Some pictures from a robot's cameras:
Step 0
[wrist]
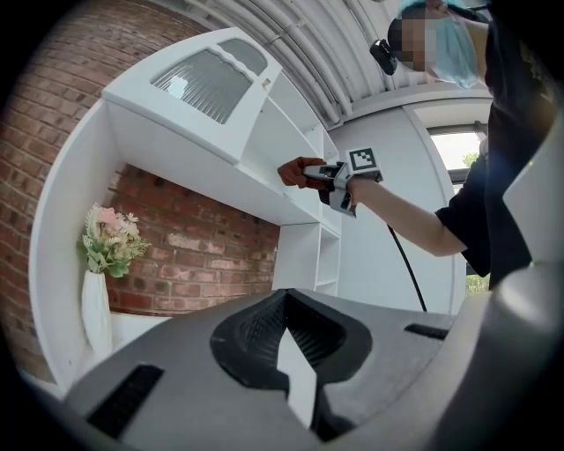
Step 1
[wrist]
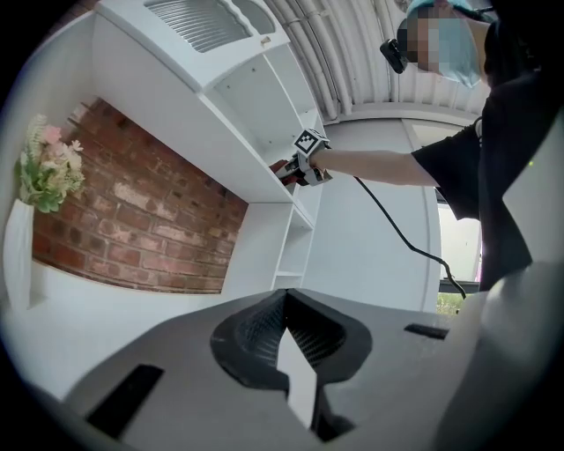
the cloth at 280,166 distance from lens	0.421m
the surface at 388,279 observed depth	0.751m
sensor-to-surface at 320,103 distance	1.067m
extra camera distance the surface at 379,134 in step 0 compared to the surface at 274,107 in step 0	0.694m
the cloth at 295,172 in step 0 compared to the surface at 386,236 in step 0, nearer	the cloth at 295,172 in step 0
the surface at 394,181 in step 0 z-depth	0.930m
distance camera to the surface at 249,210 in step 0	0.547m
